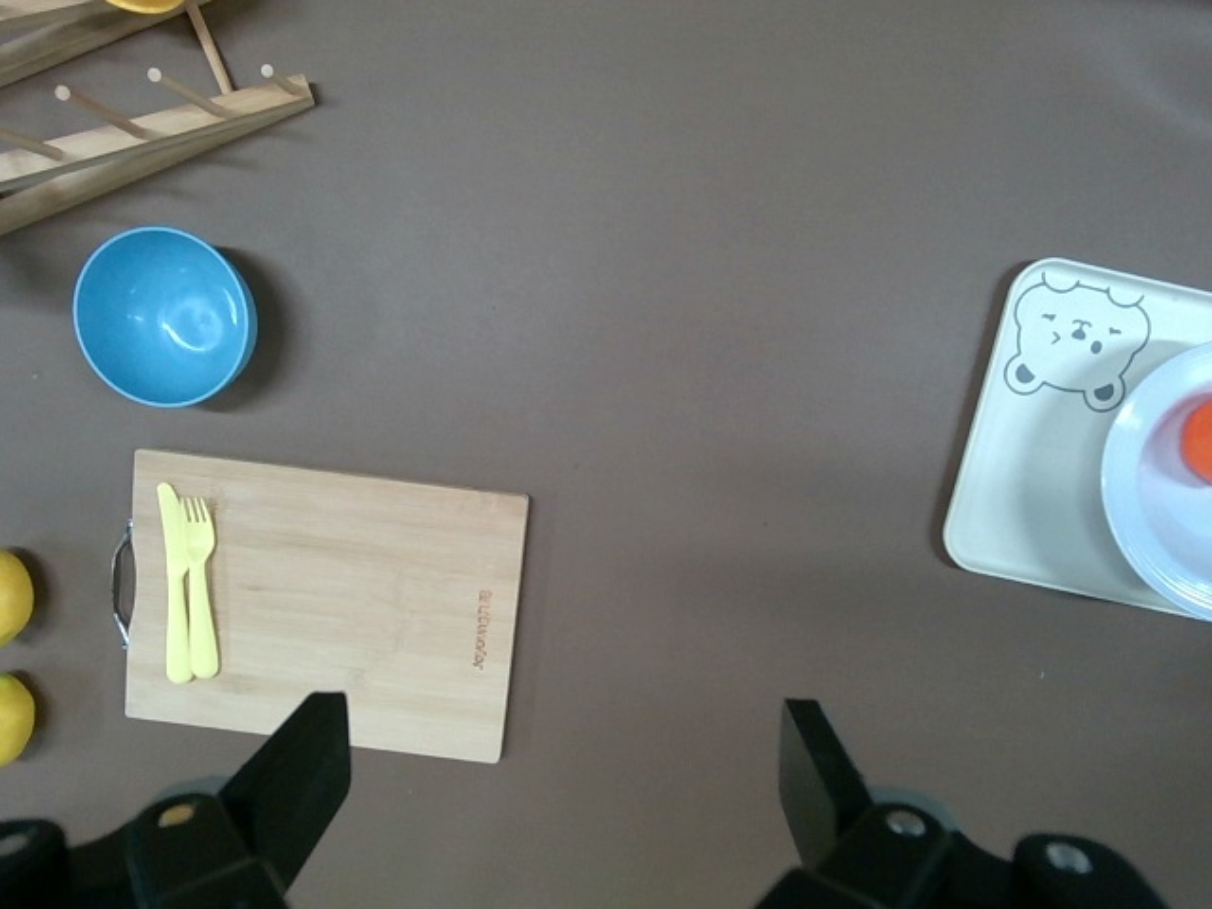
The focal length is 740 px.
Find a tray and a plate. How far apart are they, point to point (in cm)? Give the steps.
Tray: pixel (1087, 330), depth ≈ 60.0 cm
Plate: pixel (1156, 500), depth ≈ 61.6 cm
Offset in the image plane ≈ 15.7 cm
Depth offset = 61.6 − 60.0 = 1.6 cm
Distance = √(offset in the image plane² + depth offset²) = √(15.7² + 1.6²) = 15.8 cm
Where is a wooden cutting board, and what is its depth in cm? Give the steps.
Location: (368, 588)
Opposite edges: (137, 584), (514, 630)
Span in pixels = √((514 − 137)² + (630 − 584)²) = 380 px
Actual span ≈ 32.5 cm
Distance from the camera = focal length × actual span ÷ span in pixels = 740 × 32.5 ÷ 380 = 63.3 cm
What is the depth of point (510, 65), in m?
0.578
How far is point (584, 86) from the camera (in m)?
0.580
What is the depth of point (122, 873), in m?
0.099
